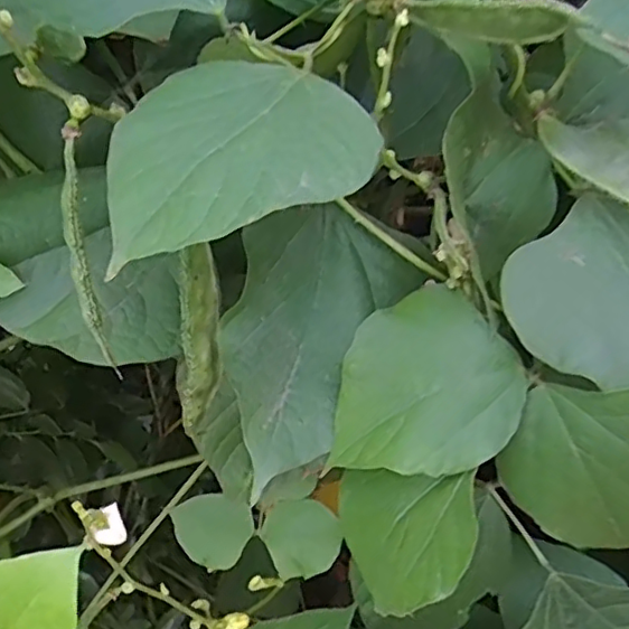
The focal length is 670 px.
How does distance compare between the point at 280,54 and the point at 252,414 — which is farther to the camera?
the point at 252,414

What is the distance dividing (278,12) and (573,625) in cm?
29.2

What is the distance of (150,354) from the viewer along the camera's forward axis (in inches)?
8.42

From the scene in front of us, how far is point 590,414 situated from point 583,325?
2.6cm

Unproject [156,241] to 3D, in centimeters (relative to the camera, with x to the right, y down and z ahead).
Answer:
(-3.4, -1.6, 14.5)

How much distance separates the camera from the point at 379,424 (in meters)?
0.209

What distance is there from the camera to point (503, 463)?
0.215m

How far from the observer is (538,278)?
0.660 ft

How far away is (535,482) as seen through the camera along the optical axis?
210 millimetres

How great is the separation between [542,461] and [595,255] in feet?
0.209

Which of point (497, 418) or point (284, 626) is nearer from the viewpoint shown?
point (497, 418)

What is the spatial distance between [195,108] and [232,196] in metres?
0.031

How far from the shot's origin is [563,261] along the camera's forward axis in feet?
0.664

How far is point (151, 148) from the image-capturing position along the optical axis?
151 mm

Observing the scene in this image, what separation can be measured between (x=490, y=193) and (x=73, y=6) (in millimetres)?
140

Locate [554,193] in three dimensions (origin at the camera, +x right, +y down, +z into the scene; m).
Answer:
(0.080, -0.040, 0.232)

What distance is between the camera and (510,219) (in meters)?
0.233

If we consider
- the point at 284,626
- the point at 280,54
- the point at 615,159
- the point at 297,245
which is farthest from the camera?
the point at 284,626

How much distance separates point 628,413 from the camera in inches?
7.42

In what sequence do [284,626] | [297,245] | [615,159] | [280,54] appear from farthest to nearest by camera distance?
[284,626] → [297,245] → [615,159] → [280,54]

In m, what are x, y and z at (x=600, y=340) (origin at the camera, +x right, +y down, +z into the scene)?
(0.080, 0.008, 0.194)

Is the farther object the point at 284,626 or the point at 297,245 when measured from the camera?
the point at 284,626

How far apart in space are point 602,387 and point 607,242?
0.147 ft
